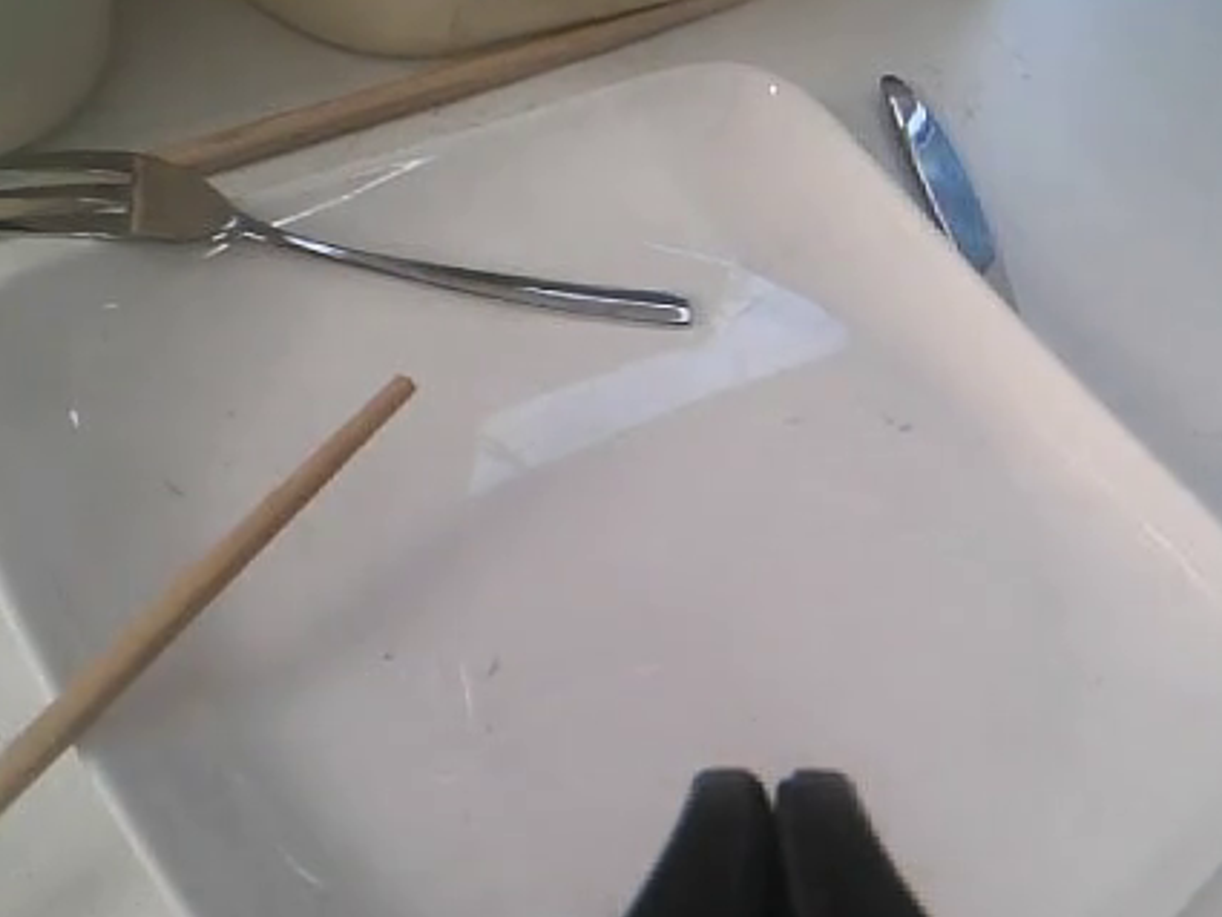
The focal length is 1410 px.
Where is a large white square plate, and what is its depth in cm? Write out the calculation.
Pixel: (783, 564)
Edges: (85, 758), (1166, 469)
Size in pixels = √((1166 - 85)² + (758 - 469)²) = 1119 px
Physical size ≈ 24.4 cm
Depth = focal length · physical size / size in pixels = 1410 · 24.4 / 1119 = 30.7 cm
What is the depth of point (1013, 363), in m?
0.360
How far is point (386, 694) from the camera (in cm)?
26.9
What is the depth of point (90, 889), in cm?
23.6
